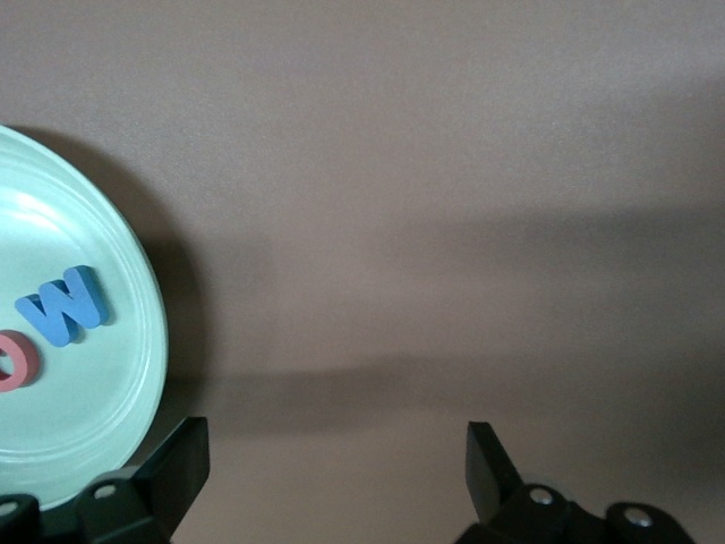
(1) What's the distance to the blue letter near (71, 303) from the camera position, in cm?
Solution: 21.6
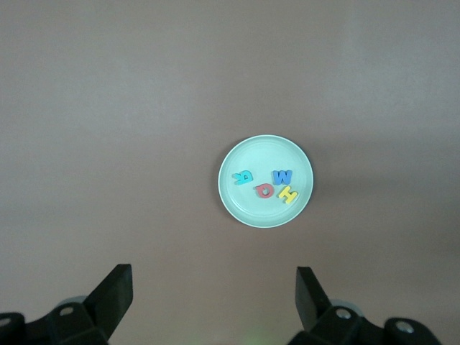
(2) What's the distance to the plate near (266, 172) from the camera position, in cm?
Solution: 60.2
